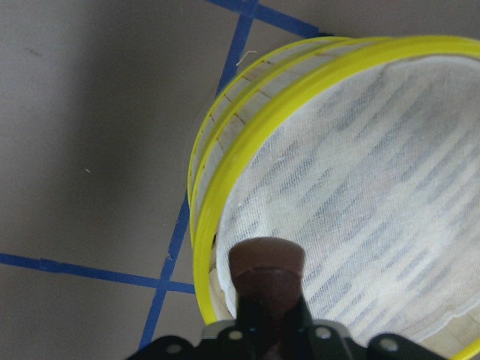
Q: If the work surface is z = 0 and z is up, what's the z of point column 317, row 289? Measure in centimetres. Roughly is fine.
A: About 9 centimetres
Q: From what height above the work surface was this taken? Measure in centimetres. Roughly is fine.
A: About 27 centimetres
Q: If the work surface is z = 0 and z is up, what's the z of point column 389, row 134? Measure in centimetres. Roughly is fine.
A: About 9 centimetres
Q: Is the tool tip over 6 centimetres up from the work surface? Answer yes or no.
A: Yes
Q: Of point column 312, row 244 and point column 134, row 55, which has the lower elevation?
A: Point column 134, row 55
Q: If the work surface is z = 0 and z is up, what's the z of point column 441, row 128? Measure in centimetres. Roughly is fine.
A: About 9 centimetres
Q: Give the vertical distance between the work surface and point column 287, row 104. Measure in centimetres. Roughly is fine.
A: About 12 centimetres
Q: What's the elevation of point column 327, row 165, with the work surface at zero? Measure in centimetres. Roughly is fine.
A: About 9 centimetres
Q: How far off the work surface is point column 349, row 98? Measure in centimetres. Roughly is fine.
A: About 9 centimetres
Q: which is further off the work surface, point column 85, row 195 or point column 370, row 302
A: Point column 370, row 302
